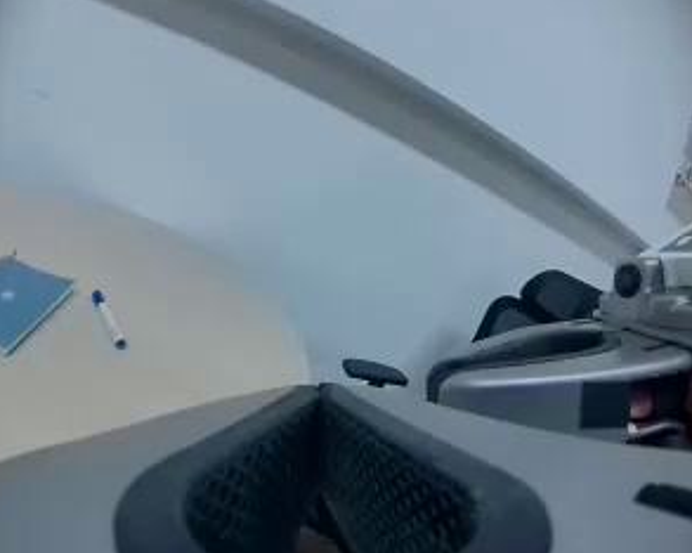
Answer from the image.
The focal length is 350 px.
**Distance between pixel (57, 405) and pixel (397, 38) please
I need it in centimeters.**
approx 119.4 centimeters

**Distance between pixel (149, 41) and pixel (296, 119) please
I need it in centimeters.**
approx 56.1 centimeters

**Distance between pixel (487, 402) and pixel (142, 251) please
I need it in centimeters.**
approx 97.7 centimeters

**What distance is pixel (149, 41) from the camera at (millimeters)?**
Estimated at 889 millimeters.

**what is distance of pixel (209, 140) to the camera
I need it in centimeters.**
Roughly 106.2 centimeters.

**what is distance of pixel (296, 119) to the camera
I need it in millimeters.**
Around 1112 millimeters.

